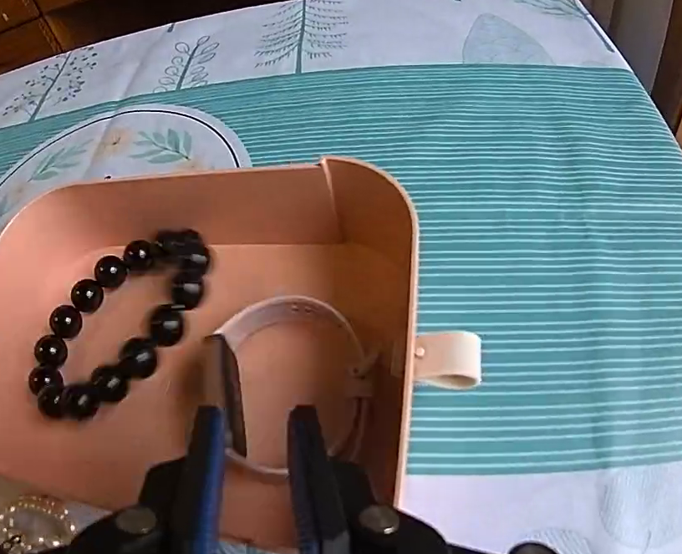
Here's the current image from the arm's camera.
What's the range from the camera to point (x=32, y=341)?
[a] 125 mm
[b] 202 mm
b
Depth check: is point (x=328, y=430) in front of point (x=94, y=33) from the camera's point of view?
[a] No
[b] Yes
b
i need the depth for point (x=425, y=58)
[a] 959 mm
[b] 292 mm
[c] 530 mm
b
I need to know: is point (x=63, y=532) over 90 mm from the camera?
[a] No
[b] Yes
b
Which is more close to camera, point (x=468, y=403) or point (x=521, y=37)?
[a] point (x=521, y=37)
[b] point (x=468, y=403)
b
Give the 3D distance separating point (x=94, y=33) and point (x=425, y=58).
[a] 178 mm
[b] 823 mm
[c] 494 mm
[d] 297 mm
b
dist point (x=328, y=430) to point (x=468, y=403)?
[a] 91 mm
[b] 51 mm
b
